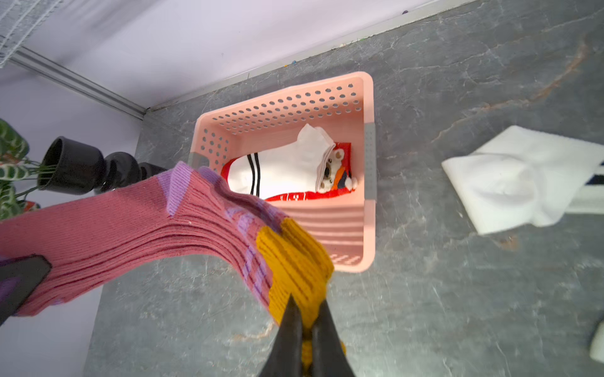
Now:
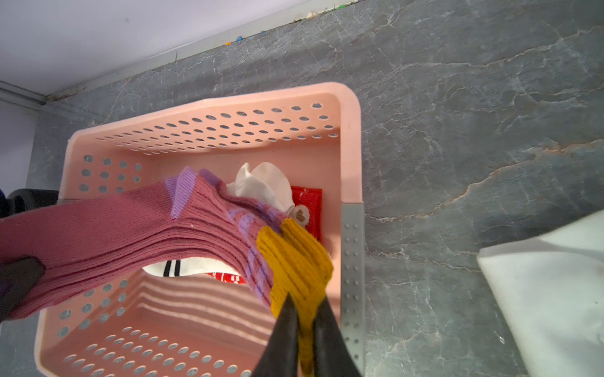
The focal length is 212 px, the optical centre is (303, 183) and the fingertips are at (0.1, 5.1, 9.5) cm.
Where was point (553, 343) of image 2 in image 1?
[480, 196]
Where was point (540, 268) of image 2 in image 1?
[473, 162]
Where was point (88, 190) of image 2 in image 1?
[203, 150]
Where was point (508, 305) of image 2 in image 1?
[458, 185]
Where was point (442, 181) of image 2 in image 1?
[424, 131]
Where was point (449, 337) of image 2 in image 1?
[430, 219]
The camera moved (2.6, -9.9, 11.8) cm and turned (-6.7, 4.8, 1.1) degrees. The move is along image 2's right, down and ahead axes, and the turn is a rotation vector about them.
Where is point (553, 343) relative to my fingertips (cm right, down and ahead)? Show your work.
Same point in image 1: (480, 196)
Lens distortion: small
Without the rotation = (480, 196) rotated by (6.7, -4.8, -1.1) degrees = (452, 168)
Parallax in y = 168 - 343 = -175 px
Pixels from centre = 168 - 183 = -15 px
Depth = (focal length × move down - pixels from centre × move ahead) / parallax = (212 × (-9.9) - (-15) × 11.8) / (-175) = (-2098.8 - (-177)) / (-175) = -1921.8 / (-175) = 11.0 cm
Right of the camera ≈ 13.0 cm
Down from the camera ≈ 7.8 cm
From the fingertips = (right, down, depth) - fingertips = (13.0, 7.8, 11.0) - (0.1, 5.1, 9.5) = (12.9, 2.7, 1.5) cm
Between the fingers? no
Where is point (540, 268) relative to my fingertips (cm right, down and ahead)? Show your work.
Same point in image 1: (473, 162)
Lens distortion: small
Without the rotation = (473, 162) rotated by (6.7, -4.8, -1.1) degrees = (448, 136)
Parallax in y = 136 - 268 = -132 px
Pixels from centre = 136 - 183 = -47 px
Depth = (focal length × move down - pixels from centre × move ahead) / parallax = (212 × (-9.9) - (-47) × 11.8) / (-132) = (-2098.8 - (-554.6)) / (-132) = -1544.2 / (-132) = 11.7 cm
Right of the camera ≈ 13.1 cm
Down from the camera ≈ 4.4 cm
From the fingertips = (right, down, depth) - fingertips = (13.1, 4.4, 11.7) - (0.1, 5.1, 9.5) = (13.0, -0.7, 2.2) cm
Between the fingers? no
